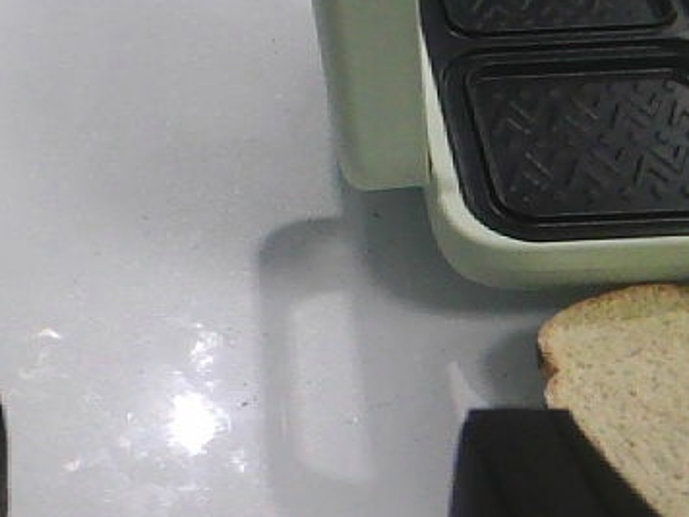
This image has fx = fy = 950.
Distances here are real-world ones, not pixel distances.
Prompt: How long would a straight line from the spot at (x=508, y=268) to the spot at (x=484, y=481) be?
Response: Looks like 29.3 cm.

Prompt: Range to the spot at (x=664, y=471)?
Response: I'd say 34.9 cm.

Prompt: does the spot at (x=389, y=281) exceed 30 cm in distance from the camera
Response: yep

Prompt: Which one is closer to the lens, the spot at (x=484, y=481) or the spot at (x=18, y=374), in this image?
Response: The spot at (x=484, y=481).

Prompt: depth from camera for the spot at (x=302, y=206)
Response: That's 47.1 cm.

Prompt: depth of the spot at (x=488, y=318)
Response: 42.9 cm or so.

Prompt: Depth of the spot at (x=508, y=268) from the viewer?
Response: Estimated at 38.9 cm.

